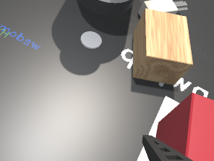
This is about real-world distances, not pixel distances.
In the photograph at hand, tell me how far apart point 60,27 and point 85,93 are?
0.222ft

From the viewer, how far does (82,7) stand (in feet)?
0.778

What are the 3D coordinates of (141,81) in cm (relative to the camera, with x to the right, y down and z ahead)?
(2.9, 0.0, 20.8)

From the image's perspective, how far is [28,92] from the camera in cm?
17.8

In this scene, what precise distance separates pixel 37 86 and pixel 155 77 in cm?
9.3

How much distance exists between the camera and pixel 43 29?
212mm

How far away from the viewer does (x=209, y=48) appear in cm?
24.8

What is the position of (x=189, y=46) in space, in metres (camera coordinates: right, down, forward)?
(0.062, -0.025, 0.198)

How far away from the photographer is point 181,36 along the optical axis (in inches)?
7.96

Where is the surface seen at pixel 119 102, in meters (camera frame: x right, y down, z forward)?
(0.010, 0.017, 0.193)

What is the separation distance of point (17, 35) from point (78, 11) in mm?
62

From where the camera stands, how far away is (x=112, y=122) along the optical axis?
182 mm

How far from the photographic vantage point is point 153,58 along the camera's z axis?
186 mm

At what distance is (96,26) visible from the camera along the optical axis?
0.228 metres

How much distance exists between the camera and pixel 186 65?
191 mm
